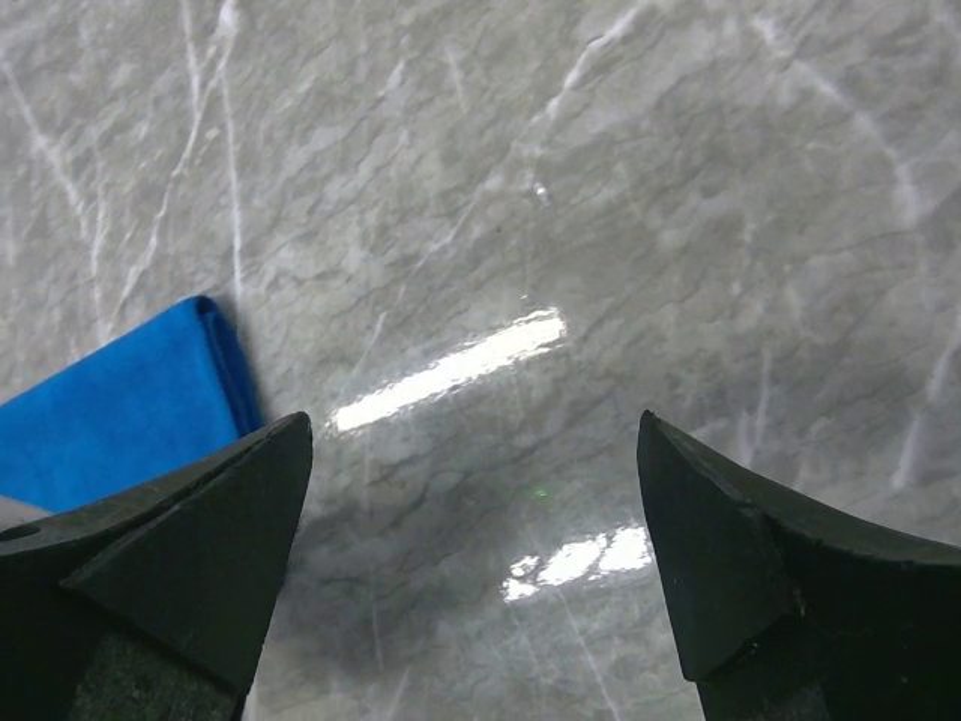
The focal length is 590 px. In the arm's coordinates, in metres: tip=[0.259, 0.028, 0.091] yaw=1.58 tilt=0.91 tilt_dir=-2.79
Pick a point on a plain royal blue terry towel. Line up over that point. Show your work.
Plain royal blue terry towel: at (155, 401)
Going straight down, the gripper lands at: (566, 400)
Offset right in the image ≈ -0.207 m
Offset up in the image ≈ -0.009 m
Image right, in the arm's axes = (cos(yaw), sin(yaw)) = (cos(1.58), sin(1.58)) = (-0.009, 1.000)
Image up, in the arm's axes = (-sin(yaw), cos(yaw)) = (-1.000, -0.009)
Move = offset right * image right + offset up * image up = -0.207 * (-0.009, 1.000) + (-0.009) * (-1.000, -0.009) = (0.011, -0.207) m
Goal = tip + move = (0.259, 0.028) + (0.011, -0.207) = (0.270, -0.179) m
Distance to move = sqrt(0.011^2 + (-0.207)^2) = 0.207 m
Already lined up (within 0.02 m)? 0.207 >= 0.02, so no
